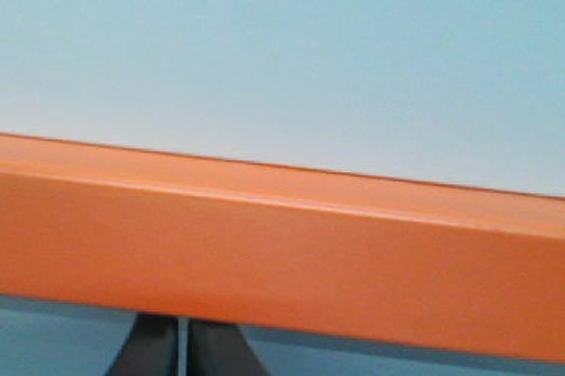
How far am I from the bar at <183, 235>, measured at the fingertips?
The fingertips are 0.023 m from the bar at <183, 235>.

